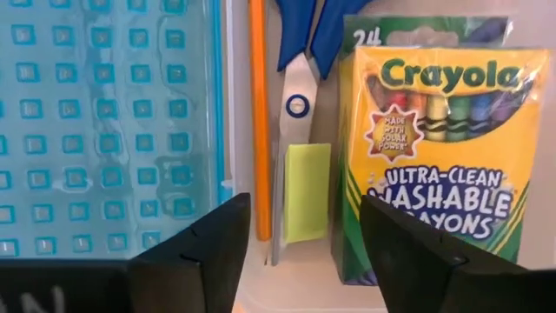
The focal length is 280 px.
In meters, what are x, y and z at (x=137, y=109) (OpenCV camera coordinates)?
(-0.071, -0.025, 0.139)

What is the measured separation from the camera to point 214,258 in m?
0.067

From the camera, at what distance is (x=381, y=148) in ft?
0.353

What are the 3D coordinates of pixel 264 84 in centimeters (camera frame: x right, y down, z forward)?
(-0.7, -3.4, 12.8)

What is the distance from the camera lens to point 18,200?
0.450 feet

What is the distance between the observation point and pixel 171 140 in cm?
14.1

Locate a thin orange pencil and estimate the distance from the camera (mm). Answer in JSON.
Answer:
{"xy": [259, 113], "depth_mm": 129}

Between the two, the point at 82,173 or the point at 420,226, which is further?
the point at 82,173

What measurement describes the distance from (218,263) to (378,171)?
70mm

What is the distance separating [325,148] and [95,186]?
11.6 centimetres

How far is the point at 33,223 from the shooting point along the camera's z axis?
13.9 centimetres

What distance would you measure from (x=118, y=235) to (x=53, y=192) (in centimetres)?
3.8

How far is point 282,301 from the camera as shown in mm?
156

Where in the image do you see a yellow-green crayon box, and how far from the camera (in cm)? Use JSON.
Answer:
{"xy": [435, 149], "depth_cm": 10.6}

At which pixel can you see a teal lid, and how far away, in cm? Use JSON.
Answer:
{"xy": [105, 122], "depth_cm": 13.9}

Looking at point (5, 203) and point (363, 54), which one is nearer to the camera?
point (363, 54)

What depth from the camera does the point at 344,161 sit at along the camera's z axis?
0.373 ft

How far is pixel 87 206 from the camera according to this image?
141mm

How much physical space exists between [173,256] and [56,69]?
0.129 m

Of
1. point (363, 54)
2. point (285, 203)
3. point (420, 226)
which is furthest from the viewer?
point (285, 203)
